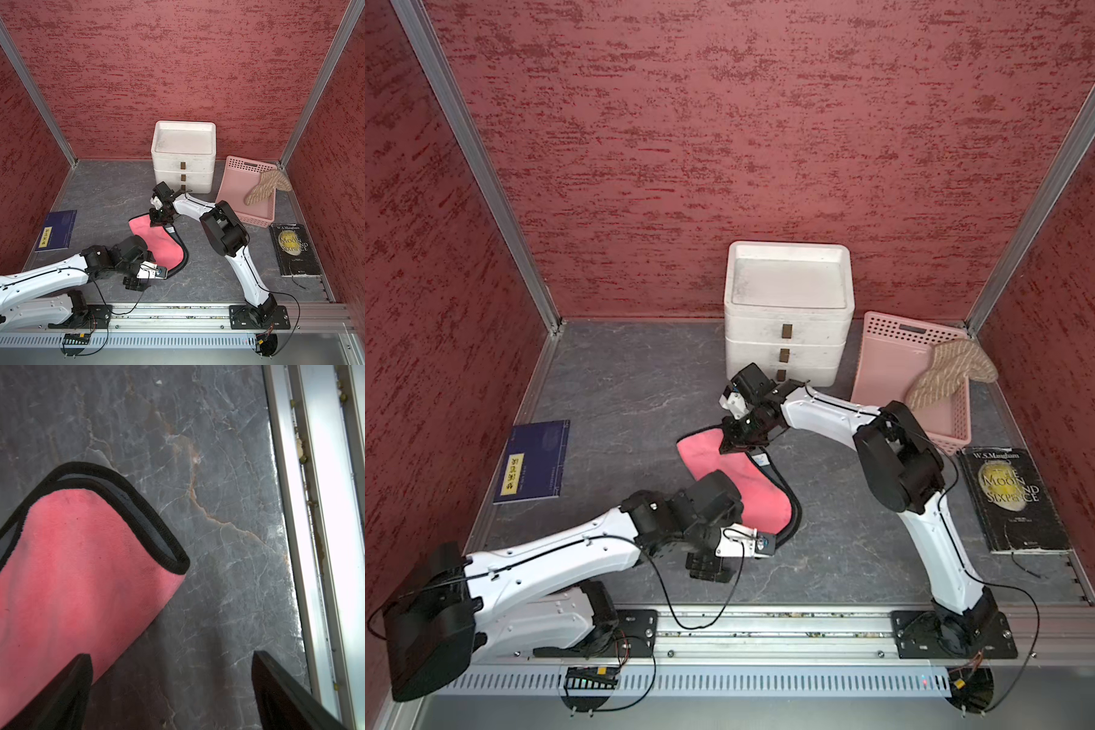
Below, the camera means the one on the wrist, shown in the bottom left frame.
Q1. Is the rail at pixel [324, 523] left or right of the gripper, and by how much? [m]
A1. It's 0.104 metres to the right.

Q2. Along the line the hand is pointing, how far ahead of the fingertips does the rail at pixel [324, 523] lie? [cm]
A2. About 6.9 centimetres, forward only.

